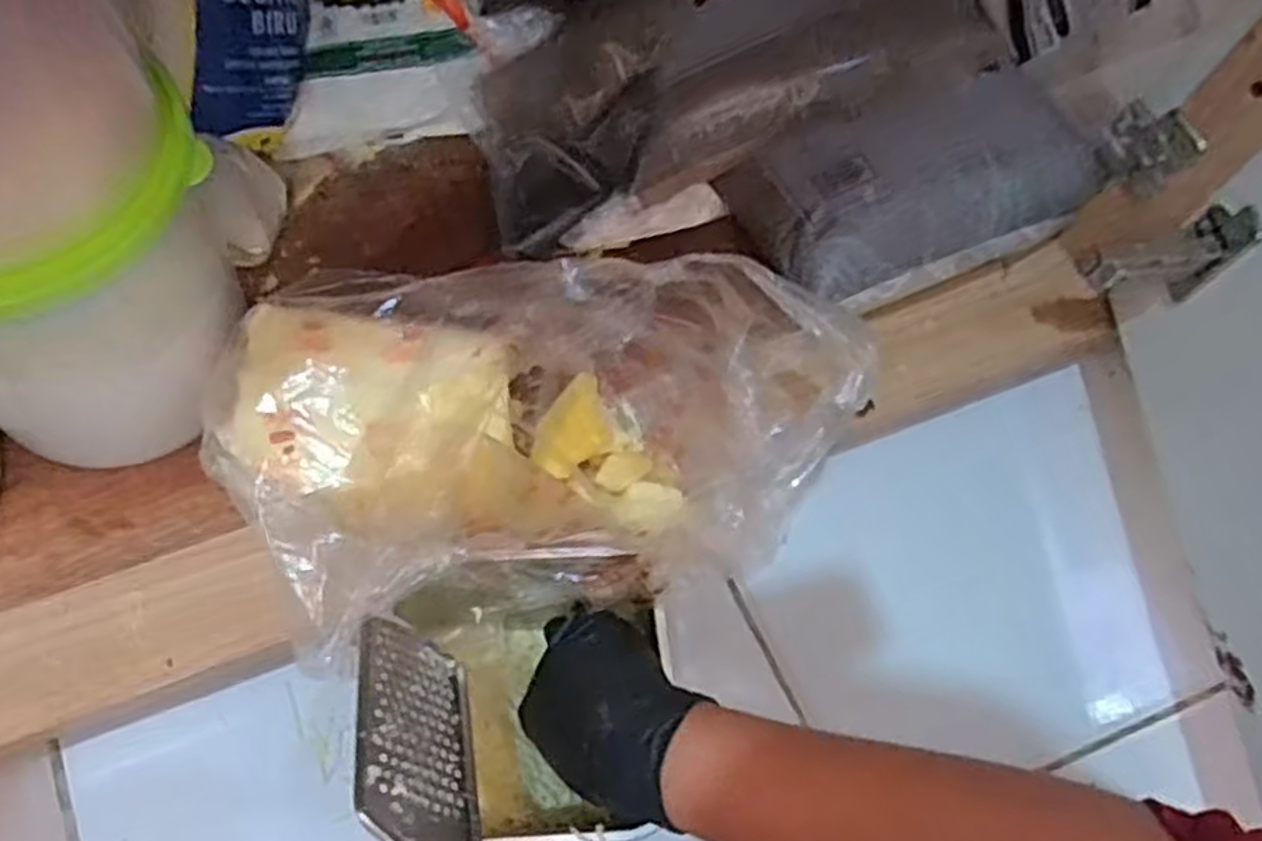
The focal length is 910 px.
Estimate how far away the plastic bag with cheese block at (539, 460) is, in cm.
45.2
